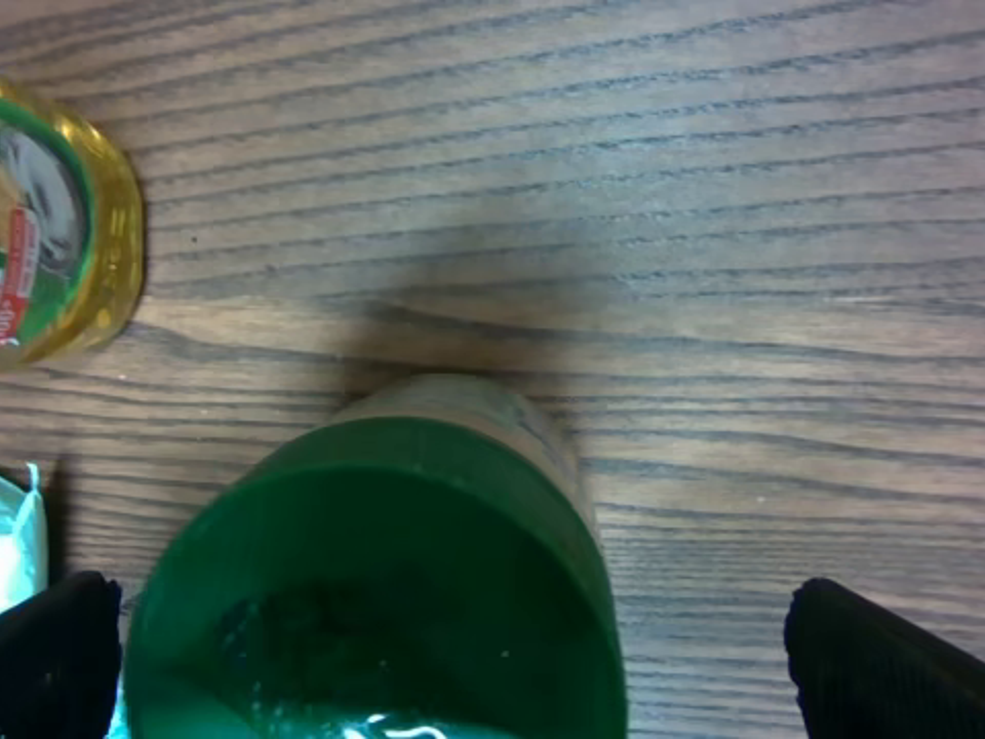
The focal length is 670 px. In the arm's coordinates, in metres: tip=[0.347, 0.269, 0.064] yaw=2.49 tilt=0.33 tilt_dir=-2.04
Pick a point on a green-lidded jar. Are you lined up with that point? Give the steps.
Green-lidded jar: at (378, 598)
Spot straight below the gripper: (468, 611)
Offset right in the picture ≈ -0.010 m
Offset up in the picture ≈ 0.007 m
Picture right, in the arm's axes = (cos(yaw), sin(yaw)) = (cos(2.49), sin(2.49)) = (-0.795, 0.606)
Picture up, in the arm's axes = (-sin(yaw), cos(yaw)) = (-0.606, -0.795)
Move = offset right × picture right + offset up × picture up = -0.010 × (-0.795, 0.606) + 0.007 × (-0.606, -0.795) = (0.004, -0.012) m
Target = tip + move = (0.347, 0.269) + (0.004, -0.012) = (0.351, 0.257) m
Distance to move = √(0.004² + (-0.012)²) = 0.013 m
Lined up (within 0.02 m)? 0.013 < 0.02, so yes
